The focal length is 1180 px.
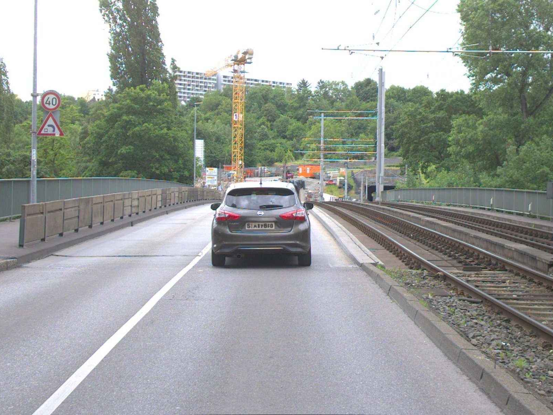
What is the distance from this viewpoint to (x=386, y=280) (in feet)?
57.7

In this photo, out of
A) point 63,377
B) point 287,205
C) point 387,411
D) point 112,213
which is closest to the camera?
point 387,411

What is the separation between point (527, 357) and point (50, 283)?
8775mm

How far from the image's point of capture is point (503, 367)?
9225mm

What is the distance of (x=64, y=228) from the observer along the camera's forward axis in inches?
1028

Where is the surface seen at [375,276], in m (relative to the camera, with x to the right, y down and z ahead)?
(1.58, 1.09, 18.83)

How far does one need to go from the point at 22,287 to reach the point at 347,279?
493 centimetres

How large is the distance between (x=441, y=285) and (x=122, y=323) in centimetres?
648

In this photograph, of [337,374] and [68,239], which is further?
[68,239]

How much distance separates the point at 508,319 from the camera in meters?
13.7

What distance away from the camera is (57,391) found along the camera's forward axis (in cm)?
871

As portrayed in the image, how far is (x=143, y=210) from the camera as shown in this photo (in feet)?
133

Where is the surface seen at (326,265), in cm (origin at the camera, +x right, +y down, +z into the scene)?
(89, 103, 2123)

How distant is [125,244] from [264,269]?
746 centimetres

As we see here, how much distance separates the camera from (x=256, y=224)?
1993cm

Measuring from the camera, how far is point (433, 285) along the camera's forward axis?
17.6 metres

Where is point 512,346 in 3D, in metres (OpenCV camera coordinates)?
(2.22, 1.30, 11.18)

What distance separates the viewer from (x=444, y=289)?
56.7 ft

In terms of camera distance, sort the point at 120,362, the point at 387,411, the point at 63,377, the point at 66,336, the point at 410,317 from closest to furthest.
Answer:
the point at 387,411
the point at 63,377
the point at 120,362
the point at 66,336
the point at 410,317

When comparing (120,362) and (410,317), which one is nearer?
(120,362)

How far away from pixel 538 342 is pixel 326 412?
14.3 ft

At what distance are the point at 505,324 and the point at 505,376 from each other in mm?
4448

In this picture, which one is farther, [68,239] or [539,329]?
[68,239]
